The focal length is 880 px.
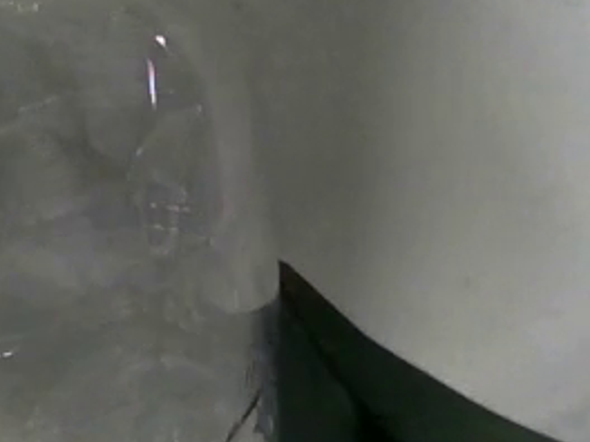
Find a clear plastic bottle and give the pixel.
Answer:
[32, 300]

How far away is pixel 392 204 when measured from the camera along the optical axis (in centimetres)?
15.1

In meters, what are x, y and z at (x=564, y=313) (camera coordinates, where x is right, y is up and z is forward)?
(0.046, -0.016, 0.163)

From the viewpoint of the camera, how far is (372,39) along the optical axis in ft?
0.44

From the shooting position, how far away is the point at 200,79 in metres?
0.14

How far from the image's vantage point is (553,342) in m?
0.17

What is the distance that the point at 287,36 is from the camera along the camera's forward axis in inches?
5.27

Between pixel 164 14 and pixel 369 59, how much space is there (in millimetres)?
32

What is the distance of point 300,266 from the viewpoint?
160 millimetres

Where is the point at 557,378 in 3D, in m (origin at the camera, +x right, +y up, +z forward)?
(0.047, -0.029, 0.172)

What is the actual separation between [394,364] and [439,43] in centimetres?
5.4

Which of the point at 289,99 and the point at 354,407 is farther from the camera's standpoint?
the point at 289,99

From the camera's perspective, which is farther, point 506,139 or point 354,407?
point 506,139

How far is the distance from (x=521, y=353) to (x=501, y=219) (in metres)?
0.03

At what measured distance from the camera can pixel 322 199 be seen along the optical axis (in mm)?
151

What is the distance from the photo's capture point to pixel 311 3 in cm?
13.0
